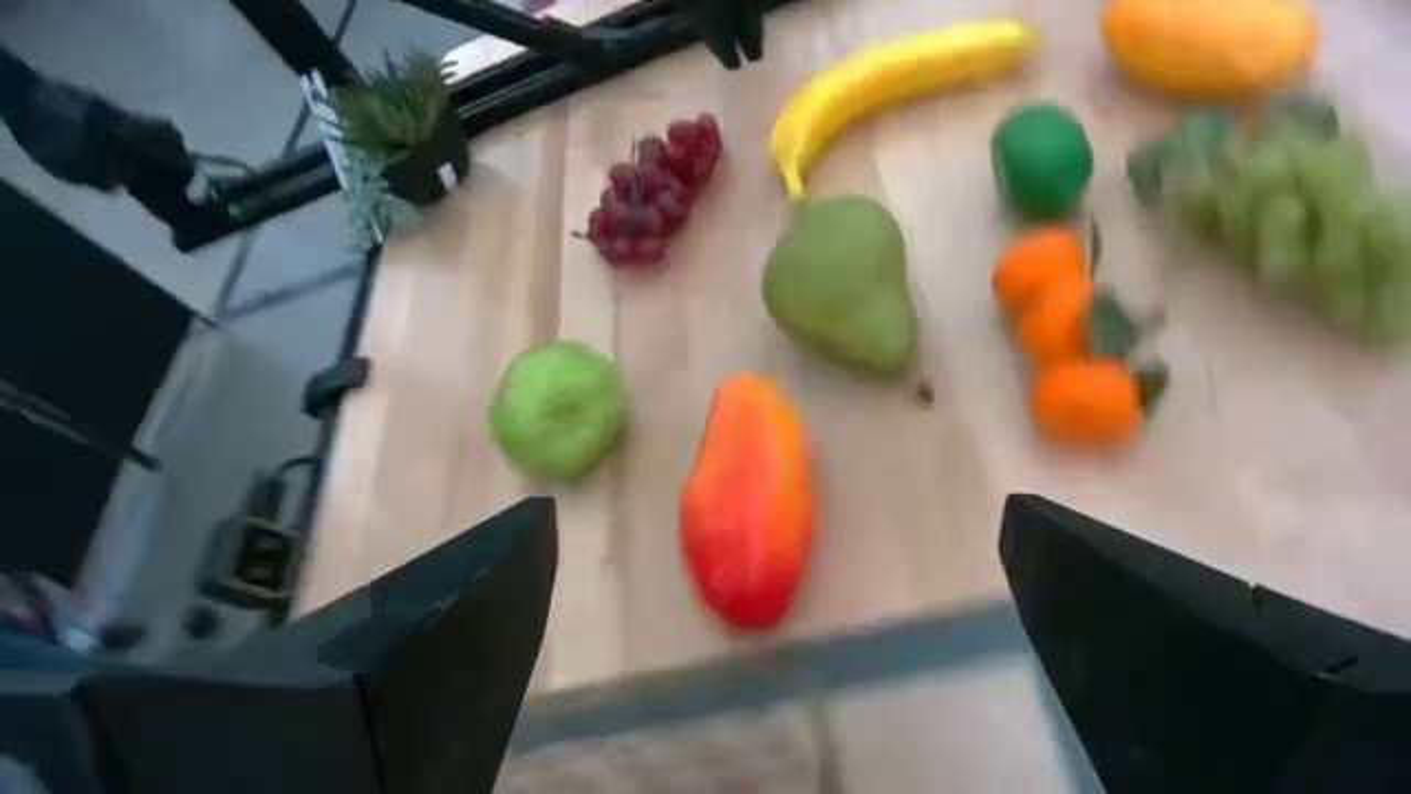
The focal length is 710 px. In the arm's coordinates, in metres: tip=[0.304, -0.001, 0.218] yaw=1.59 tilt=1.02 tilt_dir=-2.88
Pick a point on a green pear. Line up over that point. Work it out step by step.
Green pear: at (841, 305)
Where the gripper would land: (939, 754)
Gap right in the image ≈ -0.007 m
Gap up in the image ≈ 0.192 m
Image right, in the arm's axes = (cos(yaw), sin(yaw)) = (cos(1.59), sin(1.59)) = (-0.019, 1.000)
Image up, in the arm's axes = (-sin(yaw), cos(yaw)) = (-1.000, -0.019)
Move = gap right × image right + gap up × image up = -0.007 × (-0.019, 1.000) + 0.192 × (-1.000, -0.019) = (-0.192, -0.011) m
Target = tip + move = (0.304, -0.001) + (-0.192, -0.011) = (0.112, -0.012) m
Length of the move = √((-0.192)² + (-0.011)²) = 0.192 m
Lined up to begin with (within 0.02 m)? 0.192 ≥ 0.02, so no
